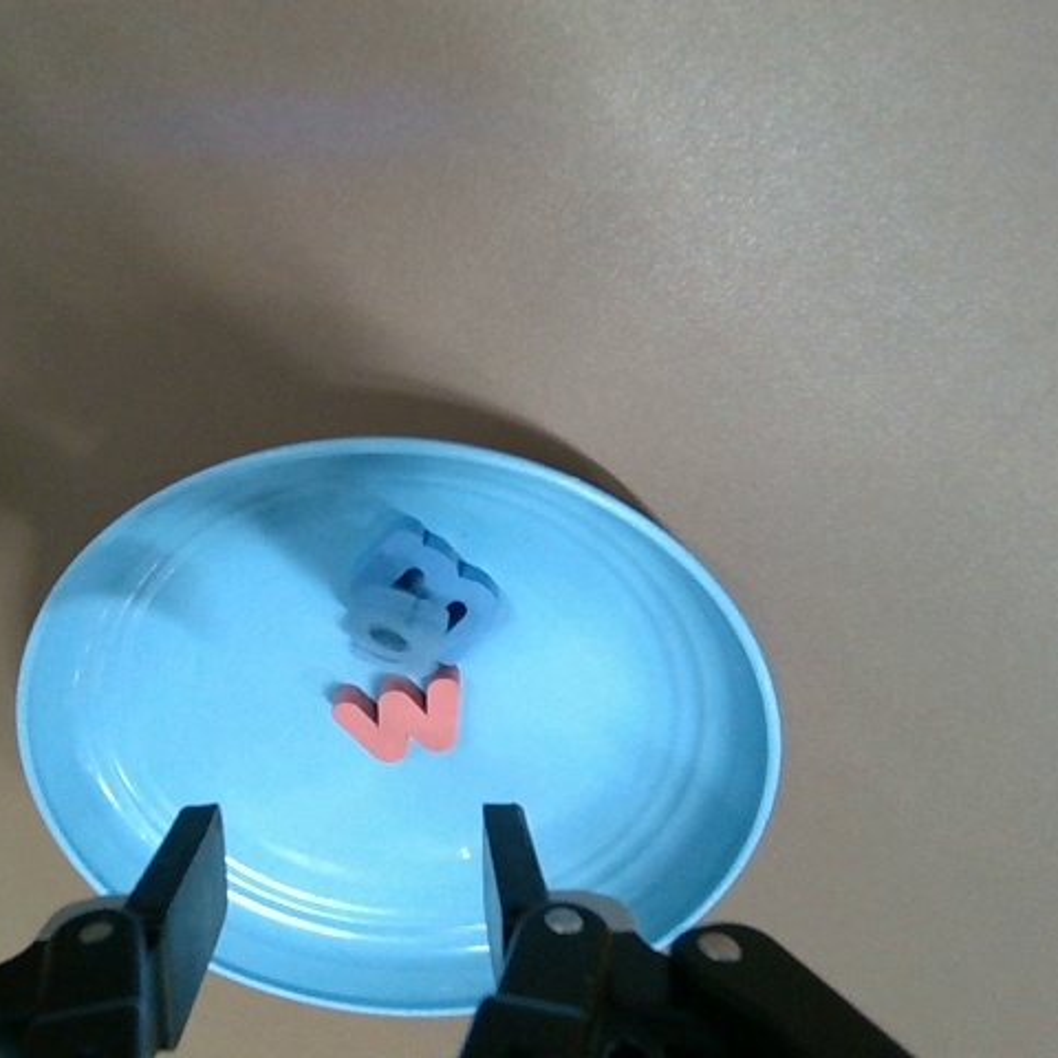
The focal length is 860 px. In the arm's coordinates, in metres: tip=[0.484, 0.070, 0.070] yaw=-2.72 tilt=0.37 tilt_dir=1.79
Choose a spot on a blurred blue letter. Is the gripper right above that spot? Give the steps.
Blurred blue letter: at (417, 591)
Where the gripper would land: (383, 645)
Error right in the image ≈ 0.009 m
Error up in the image ≈ 0.018 m
Image right, in the arm's axes = (cos(yaw), sin(yaw)) = (cos(-2.72), sin(-2.72)) = (-0.912, -0.409)
Image up, in the arm's axes = (-sin(yaw), cos(yaw)) = (0.409, -0.912)
Move = error right × image right + error up × image up = 0.009 × (-0.912, -0.409) + 0.018 × (0.409, -0.912) = (-0.001, -0.020) m
New position = tip + move = (0.484, 0.070) + (-0.001, -0.020) = (0.483, 0.050) m
Length of the move = √((-0.001)² + (-0.020)²) = 0.02002 m
Lined up (within 0.02 m)? 0.02002 ≥ 0.02, so no
